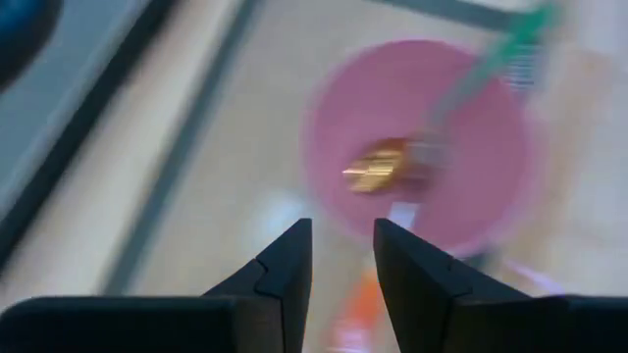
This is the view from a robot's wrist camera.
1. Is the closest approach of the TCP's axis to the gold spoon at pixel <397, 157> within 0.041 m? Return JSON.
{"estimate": false}
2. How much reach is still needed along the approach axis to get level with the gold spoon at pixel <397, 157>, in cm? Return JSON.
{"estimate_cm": 15.5}
